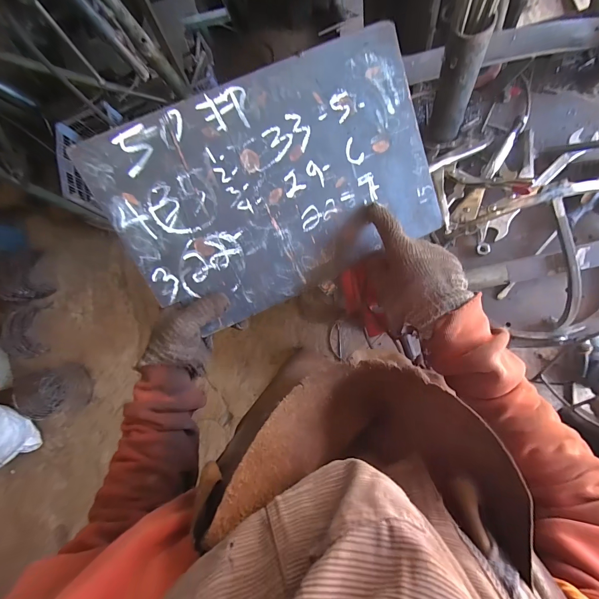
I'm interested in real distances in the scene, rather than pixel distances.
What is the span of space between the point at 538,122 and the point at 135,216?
0.640 metres

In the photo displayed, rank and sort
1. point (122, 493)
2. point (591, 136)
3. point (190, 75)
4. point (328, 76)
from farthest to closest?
point (190, 75) > point (591, 136) > point (328, 76) > point (122, 493)

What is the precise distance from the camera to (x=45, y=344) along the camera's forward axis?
61.63 inches

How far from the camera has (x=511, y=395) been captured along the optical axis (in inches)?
12.30

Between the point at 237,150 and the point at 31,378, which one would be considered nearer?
the point at 237,150

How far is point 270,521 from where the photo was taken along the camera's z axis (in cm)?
16.7

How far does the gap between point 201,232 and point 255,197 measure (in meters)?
0.079

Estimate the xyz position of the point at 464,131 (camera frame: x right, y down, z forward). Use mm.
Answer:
(285, -291, 553)

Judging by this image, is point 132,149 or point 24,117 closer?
point 132,149

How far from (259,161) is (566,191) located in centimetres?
37.5

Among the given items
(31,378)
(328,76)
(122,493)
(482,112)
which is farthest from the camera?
(31,378)

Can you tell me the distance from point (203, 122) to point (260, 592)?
0.402 meters

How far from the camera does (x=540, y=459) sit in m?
0.292

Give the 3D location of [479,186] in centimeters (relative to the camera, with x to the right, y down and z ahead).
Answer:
(29.0, -18.2, 51.5)

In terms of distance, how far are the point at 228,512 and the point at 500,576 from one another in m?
0.145

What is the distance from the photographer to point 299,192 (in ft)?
1.320

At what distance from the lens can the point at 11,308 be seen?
1.526 meters

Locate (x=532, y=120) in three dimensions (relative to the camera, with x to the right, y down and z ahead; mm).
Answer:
(387, -298, 531)

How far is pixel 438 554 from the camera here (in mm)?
124

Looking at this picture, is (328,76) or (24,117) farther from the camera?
(24,117)

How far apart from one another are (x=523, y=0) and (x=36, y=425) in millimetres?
2150

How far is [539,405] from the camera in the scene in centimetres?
31.5

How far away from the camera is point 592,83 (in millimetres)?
517
